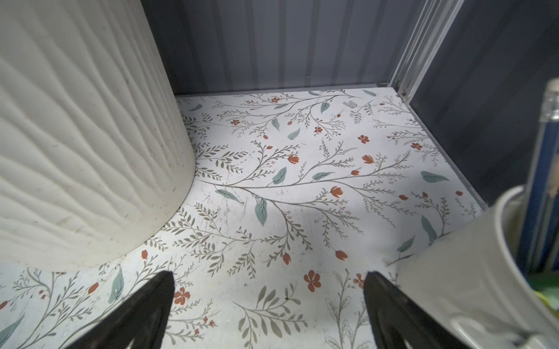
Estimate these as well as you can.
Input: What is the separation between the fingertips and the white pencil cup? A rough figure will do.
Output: Looks like 12 centimetres.
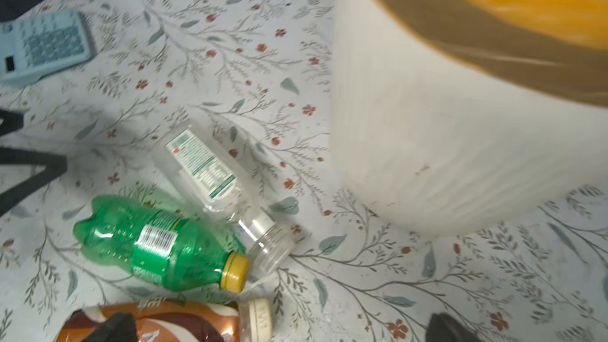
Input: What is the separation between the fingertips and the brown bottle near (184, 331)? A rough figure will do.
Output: Looks like 17 centimetres.
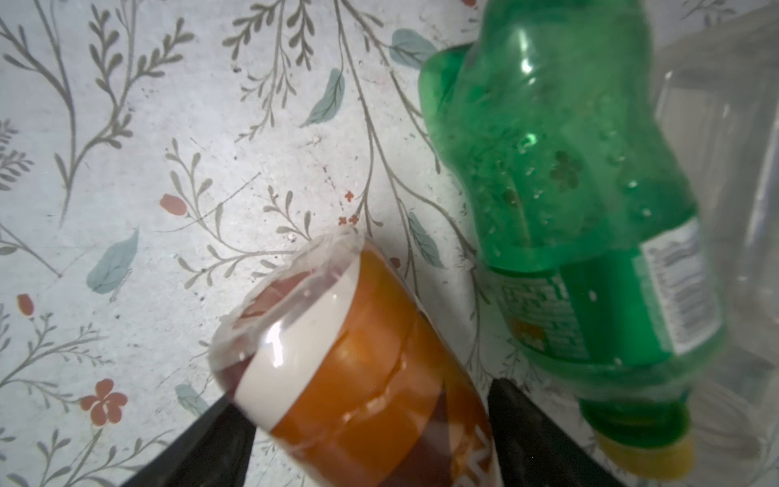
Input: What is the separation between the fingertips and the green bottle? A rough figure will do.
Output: Looks like 9 centimetres.
